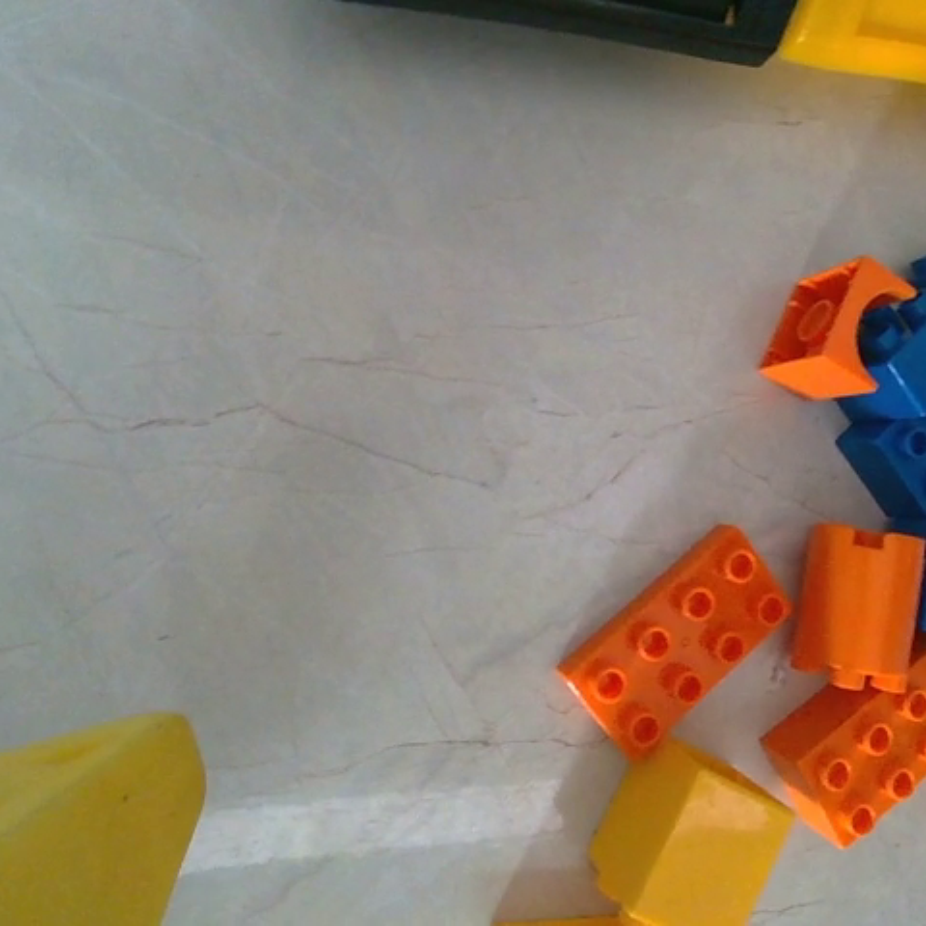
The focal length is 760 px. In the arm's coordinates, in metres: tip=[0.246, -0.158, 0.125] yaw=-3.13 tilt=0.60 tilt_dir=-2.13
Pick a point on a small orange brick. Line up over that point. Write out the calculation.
Small orange brick: at (849, 753)
Where the gripper would land: (428, 620)
Error right in the picture: about 0.114 m
Error up in the picture: about -0.041 m
Picture right, in the arm's axes = (cos(yaw), sin(yaw)) = (cos(-3.13), sin(-3.13)) = (-1.000, -0.012)
Picture up, in the arm's axes = (-sin(yaw), cos(yaw)) = (0.012, -1.000)
Move = error right * picture right + error up * picture up = 0.114 * (-1.000, -0.012) + (-0.041) * (0.012, -1.000) = (-0.114, 0.040) m
New position = tip + move = (0.246, -0.158) + (-0.114, 0.040) = (0.132, -0.118) m
Length of the move = sqrt((-0.114)^2 + 0.040^2) = 0.121 m
Already lined up (within 0.02 m)? 0.121 >= 0.02, so no
